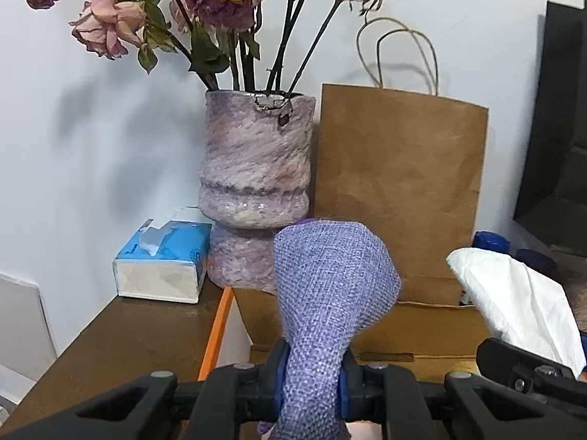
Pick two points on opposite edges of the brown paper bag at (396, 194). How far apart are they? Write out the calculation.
Real size ≈ 20.1 cm
Edge pixels: (315, 185), (476, 204)
Size in pixels = √((476 - 315)² + (204 - 185)²) = 162 px
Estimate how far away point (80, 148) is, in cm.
52.7
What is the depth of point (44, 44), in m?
0.453
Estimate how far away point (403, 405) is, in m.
0.080
